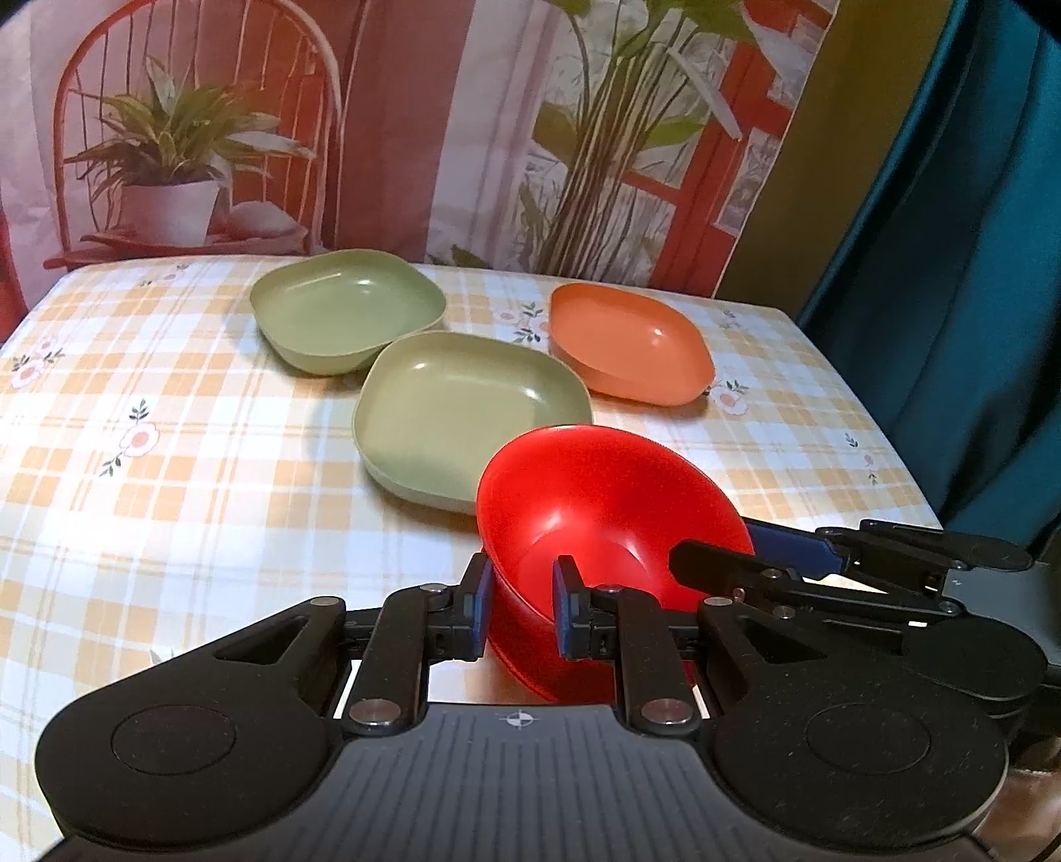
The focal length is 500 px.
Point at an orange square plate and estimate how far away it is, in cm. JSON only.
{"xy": [629, 341], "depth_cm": 40.9}
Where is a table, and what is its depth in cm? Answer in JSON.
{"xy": [164, 465], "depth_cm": 23.5}
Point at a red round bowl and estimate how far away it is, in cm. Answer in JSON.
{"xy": [612, 504], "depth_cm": 20.6}
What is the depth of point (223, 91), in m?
0.33
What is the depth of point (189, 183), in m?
0.39
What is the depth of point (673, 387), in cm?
35.5
